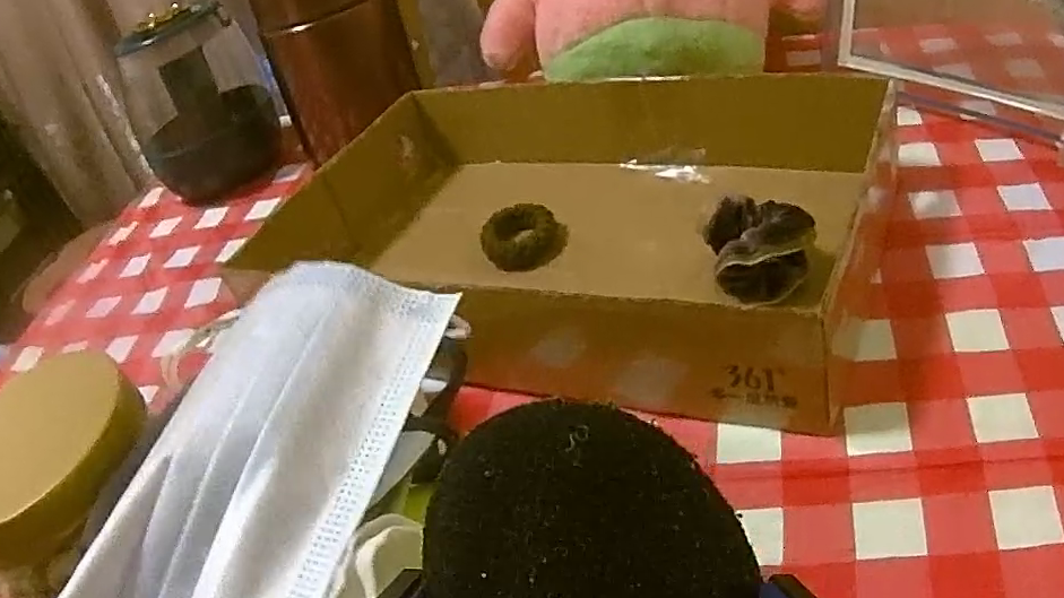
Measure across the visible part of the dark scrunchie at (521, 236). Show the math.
Actual span ≈ 4.6 cm
Edges: (491, 261), (552, 212)
Apparent span = sqrt((552 - 491)^2 + (261 - 212)^2) = 78 px
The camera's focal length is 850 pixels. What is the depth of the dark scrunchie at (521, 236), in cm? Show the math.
Distance = focal length * actual span / apparent span = 850 * 4.6 / 78 = 50.1 cm
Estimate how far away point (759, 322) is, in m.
0.315
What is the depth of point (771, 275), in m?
0.399
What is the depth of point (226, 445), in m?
0.221
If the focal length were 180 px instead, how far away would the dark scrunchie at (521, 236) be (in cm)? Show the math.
Distance = focal length * actual span / apparent span = 180 * 4.6 / 78 = 10.6 cm
